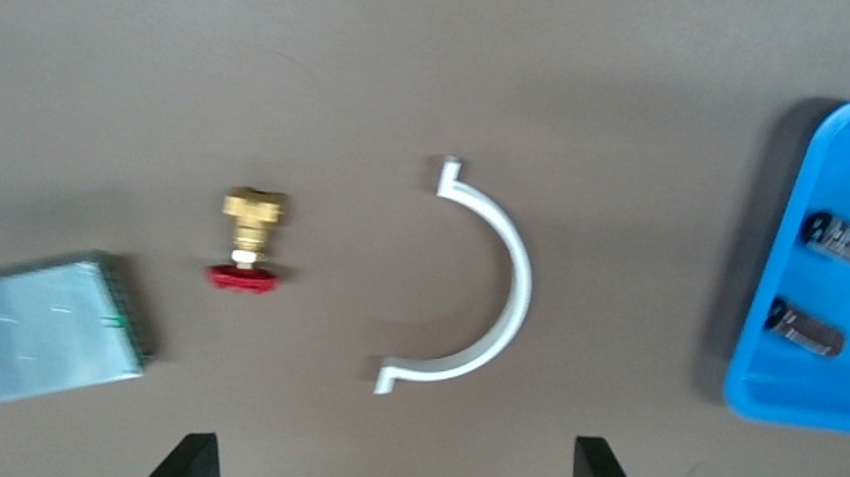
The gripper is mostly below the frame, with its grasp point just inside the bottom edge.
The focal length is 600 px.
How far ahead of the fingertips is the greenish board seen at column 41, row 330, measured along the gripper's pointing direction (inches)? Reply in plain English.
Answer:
The remaining forward travel before the fingers are even with the greenish board seen at column 41, row 330 is 11.3in.
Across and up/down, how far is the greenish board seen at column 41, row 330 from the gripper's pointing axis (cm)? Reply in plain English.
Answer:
The in-plane displacement from the gripper axis to the greenish board seen at column 41, row 330 amounts to 28.8cm left and 3.1cm down.
